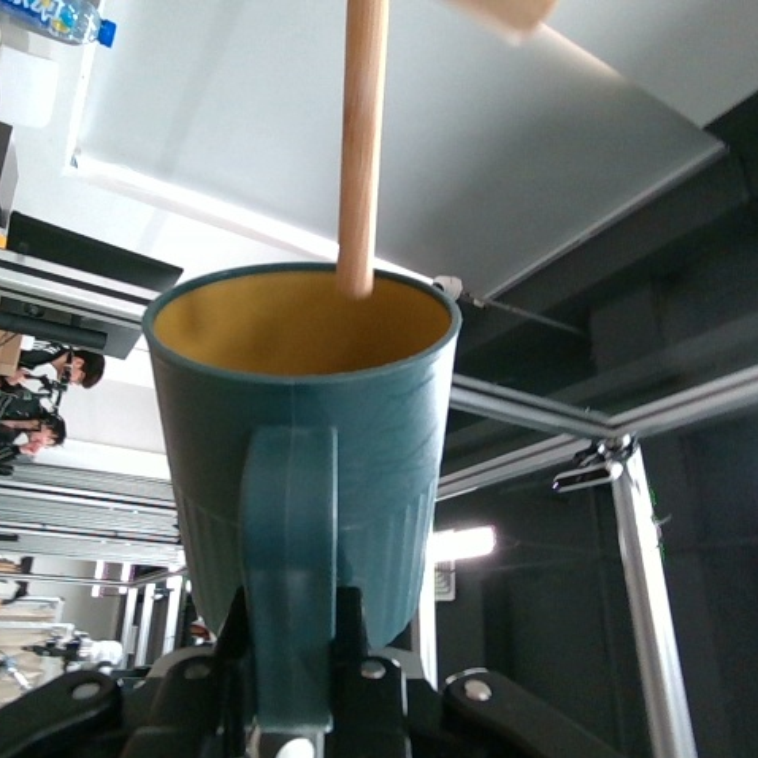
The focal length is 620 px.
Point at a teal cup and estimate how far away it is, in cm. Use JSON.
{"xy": [302, 395], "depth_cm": 12.4}
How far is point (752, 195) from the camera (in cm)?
290.0
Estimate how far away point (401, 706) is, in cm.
10.5
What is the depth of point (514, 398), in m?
1.034
